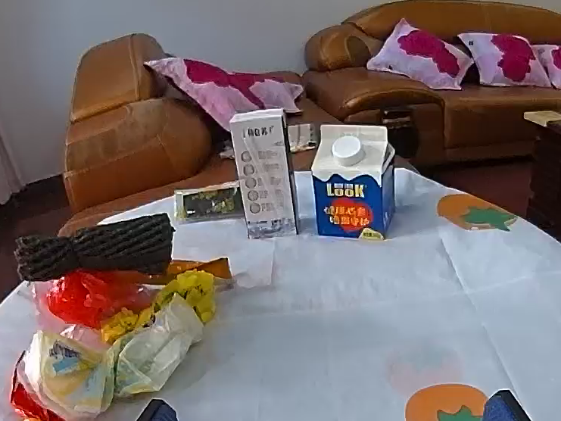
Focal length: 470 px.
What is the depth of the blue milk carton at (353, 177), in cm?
48.3
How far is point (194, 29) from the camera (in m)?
2.370
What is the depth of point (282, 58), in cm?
261.0
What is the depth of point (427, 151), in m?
2.106
